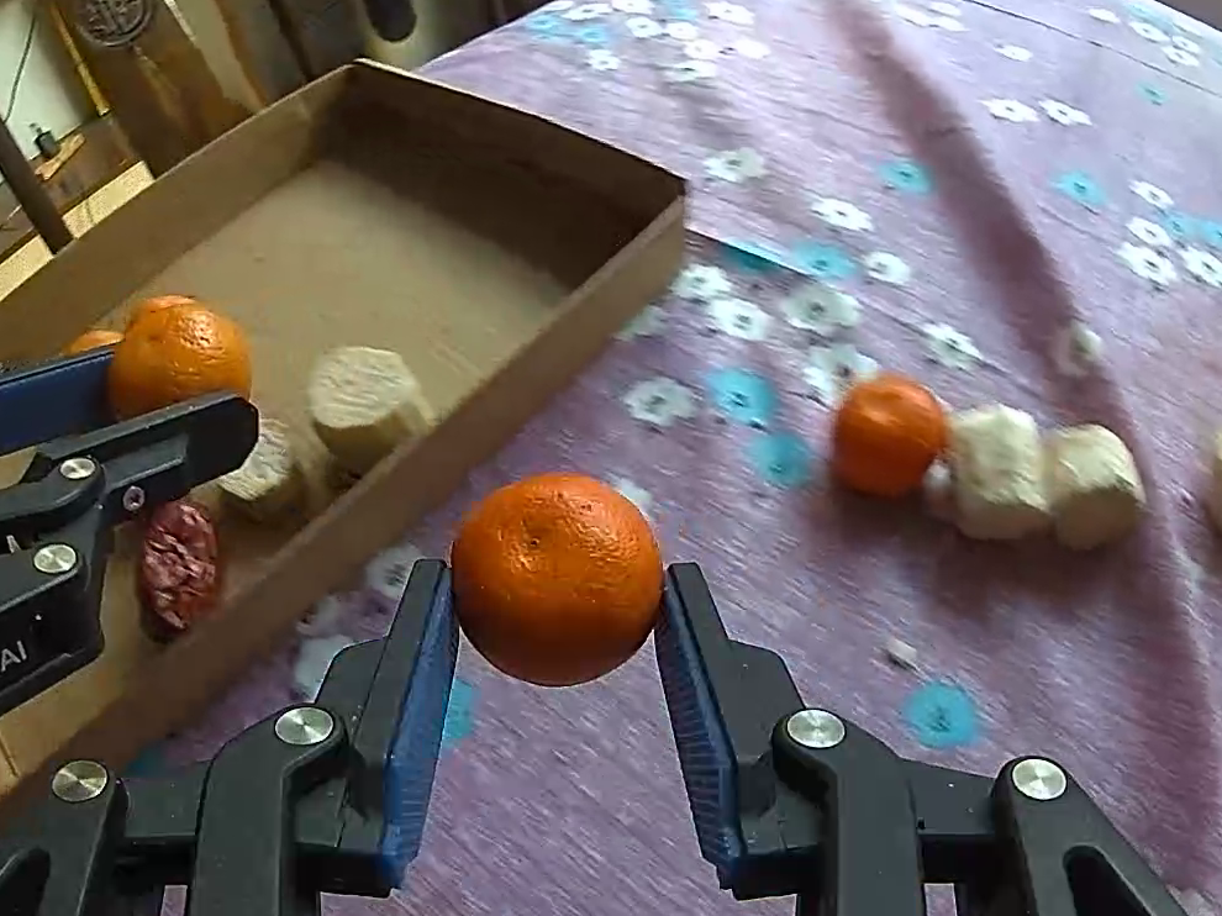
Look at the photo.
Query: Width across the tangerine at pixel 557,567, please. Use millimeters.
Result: 32 millimeters.
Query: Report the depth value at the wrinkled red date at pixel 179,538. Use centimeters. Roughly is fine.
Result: 20 centimeters.
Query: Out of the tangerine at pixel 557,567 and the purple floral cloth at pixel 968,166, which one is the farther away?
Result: The purple floral cloth.
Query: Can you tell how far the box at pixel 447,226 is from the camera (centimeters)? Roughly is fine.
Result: 31 centimeters.
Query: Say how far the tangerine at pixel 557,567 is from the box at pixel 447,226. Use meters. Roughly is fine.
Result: 0.22 meters.
